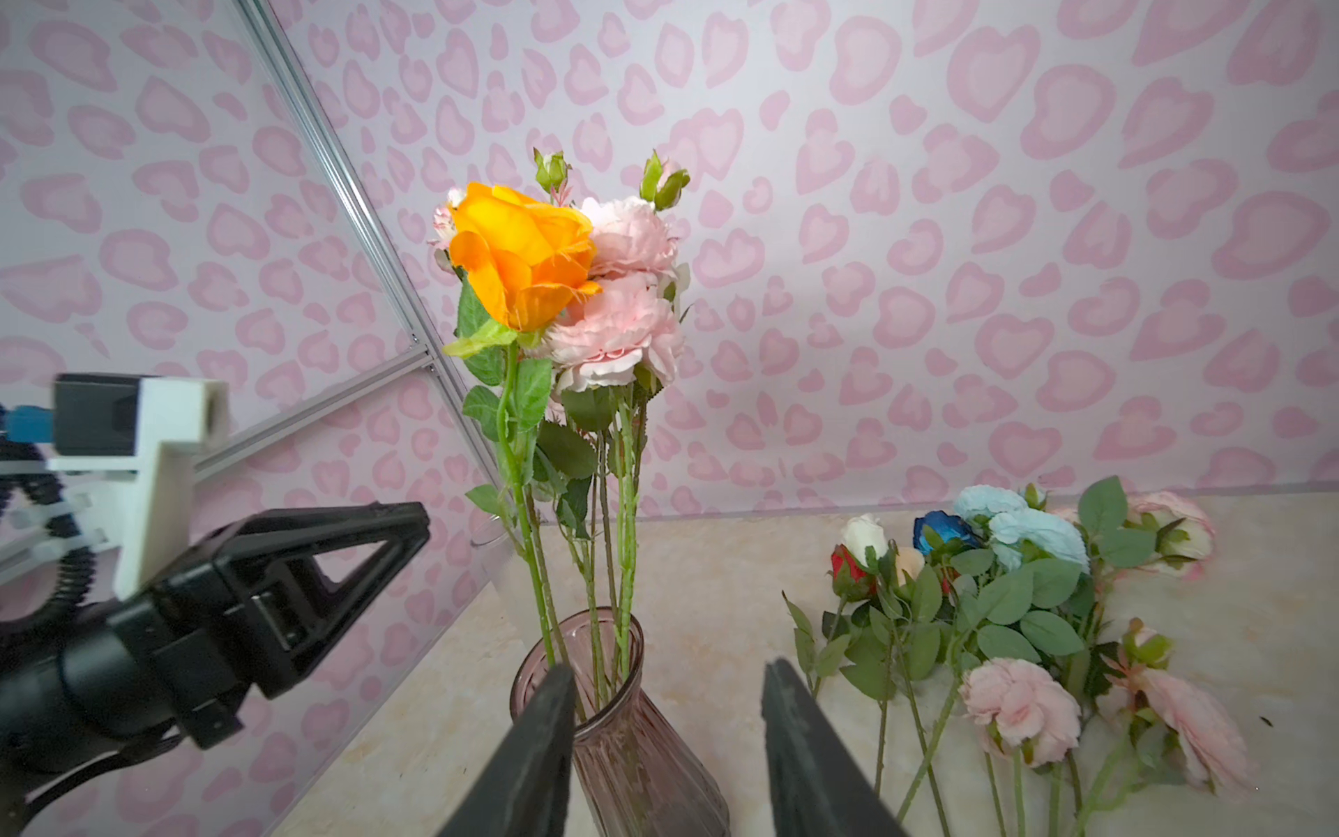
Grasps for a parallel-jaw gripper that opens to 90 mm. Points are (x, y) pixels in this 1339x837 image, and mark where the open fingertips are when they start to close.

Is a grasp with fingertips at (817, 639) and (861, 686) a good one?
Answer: Yes

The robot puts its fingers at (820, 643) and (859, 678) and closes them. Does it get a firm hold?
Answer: Yes

